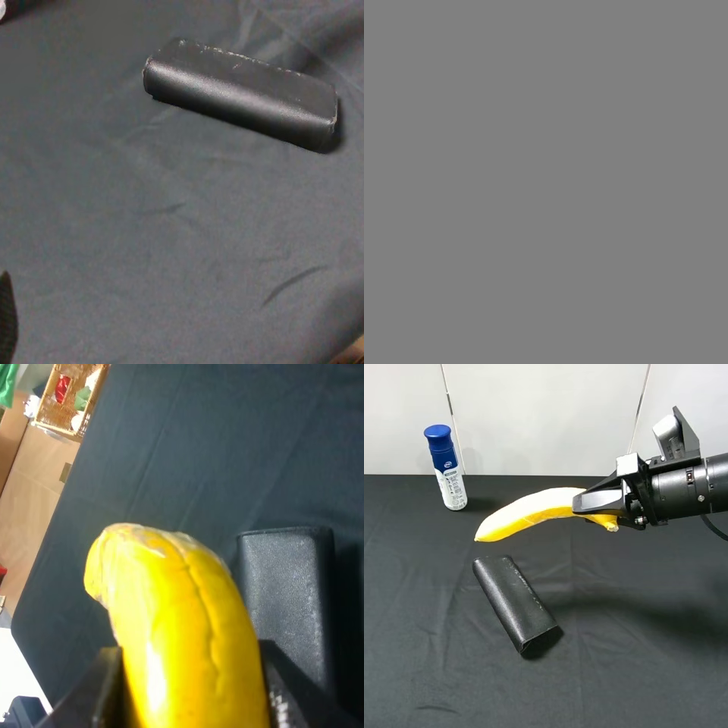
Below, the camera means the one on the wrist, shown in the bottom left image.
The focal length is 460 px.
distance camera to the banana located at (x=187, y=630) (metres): 0.090
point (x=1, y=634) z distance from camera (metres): 1.482
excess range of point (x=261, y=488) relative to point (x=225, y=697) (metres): 0.300
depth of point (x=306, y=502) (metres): 0.345
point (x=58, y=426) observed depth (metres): 1.489
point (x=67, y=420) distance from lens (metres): 1.465
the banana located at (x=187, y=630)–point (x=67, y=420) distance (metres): 1.484
